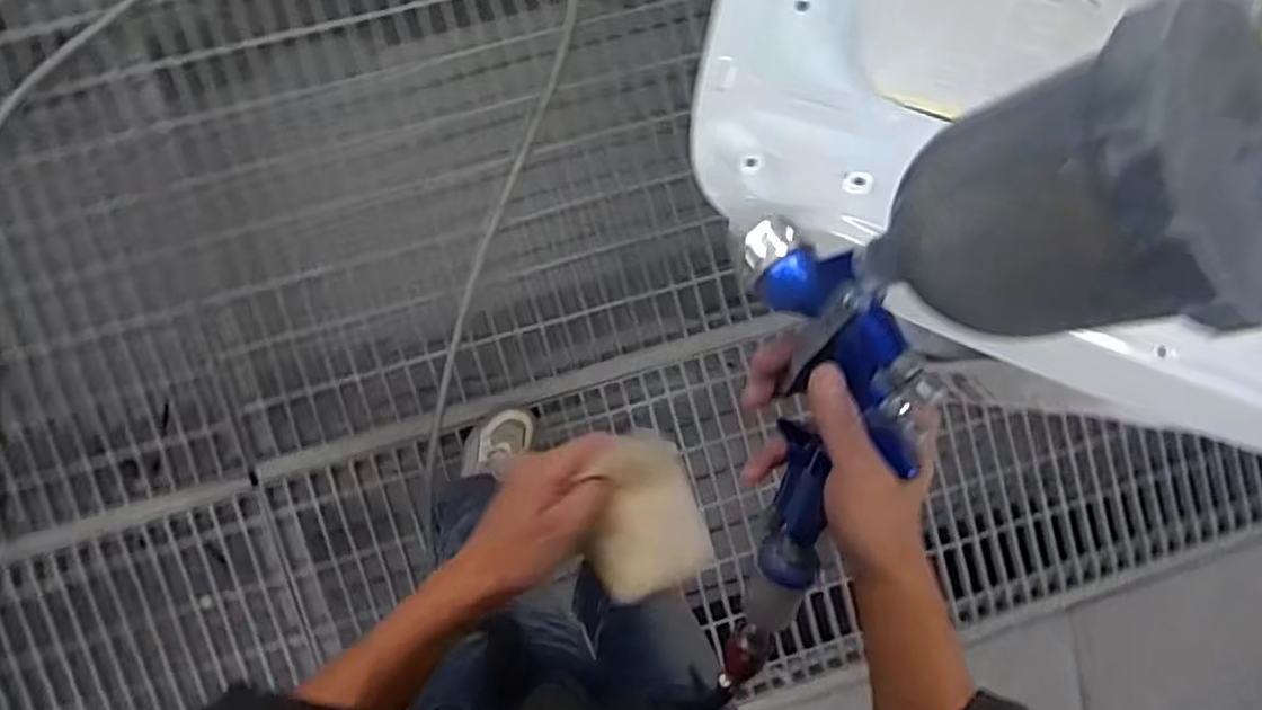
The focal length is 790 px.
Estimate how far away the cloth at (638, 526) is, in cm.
49.6
